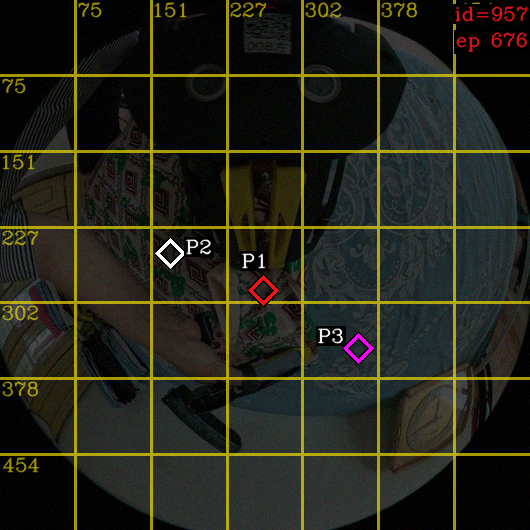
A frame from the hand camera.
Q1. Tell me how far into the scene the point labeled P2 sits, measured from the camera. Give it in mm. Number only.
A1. 214

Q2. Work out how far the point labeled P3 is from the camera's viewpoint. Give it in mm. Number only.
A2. 208

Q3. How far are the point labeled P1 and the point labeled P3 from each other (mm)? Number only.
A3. 195

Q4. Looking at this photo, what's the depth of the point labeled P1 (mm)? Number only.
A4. 192

